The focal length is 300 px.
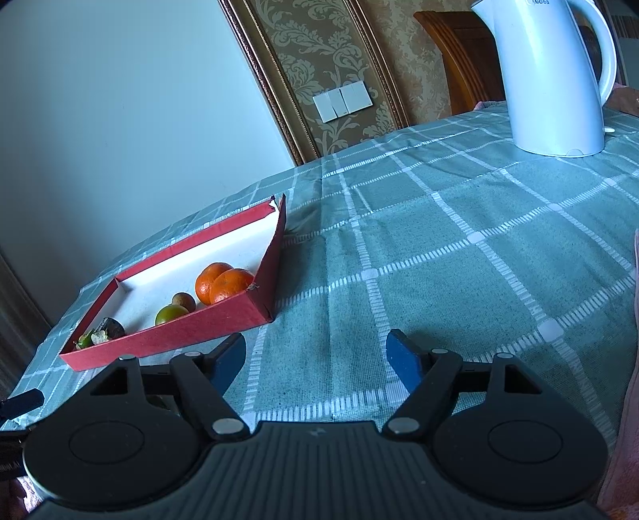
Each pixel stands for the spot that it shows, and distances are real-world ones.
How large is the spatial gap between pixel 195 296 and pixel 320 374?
19.9 cm

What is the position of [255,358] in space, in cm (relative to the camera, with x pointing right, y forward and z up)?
(-4.2, 19.8, -6.3)

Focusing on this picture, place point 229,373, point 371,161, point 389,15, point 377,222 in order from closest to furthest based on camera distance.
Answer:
point 229,373
point 377,222
point 371,161
point 389,15

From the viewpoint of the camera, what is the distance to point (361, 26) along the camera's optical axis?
0.702 m

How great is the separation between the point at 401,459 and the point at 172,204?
0.992 m

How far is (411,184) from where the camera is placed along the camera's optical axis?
33.7cm

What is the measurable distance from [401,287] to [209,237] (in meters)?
0.282

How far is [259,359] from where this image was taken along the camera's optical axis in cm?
19.7

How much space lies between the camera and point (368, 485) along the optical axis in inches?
1.59

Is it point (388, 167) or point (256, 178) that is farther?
point (256, 178)

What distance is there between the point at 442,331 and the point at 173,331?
0.674ft

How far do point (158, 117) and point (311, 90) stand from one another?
0.481 m

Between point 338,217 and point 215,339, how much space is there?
188 millimetres

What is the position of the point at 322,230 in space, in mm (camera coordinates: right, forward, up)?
(6, 324, 41)

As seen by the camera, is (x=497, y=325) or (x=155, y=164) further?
(x=155, y=164)

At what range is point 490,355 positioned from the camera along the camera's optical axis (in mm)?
130

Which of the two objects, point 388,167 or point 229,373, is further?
point 388,167

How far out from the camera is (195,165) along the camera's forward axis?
0.847m

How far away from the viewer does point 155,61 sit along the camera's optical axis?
662 mm

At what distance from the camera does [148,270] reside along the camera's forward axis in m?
0.410

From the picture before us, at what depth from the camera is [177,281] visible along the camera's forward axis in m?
0.362

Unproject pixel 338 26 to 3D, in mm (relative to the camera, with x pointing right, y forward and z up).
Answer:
(68, 693, 738)

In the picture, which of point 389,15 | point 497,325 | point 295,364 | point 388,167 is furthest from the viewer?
point 389,15
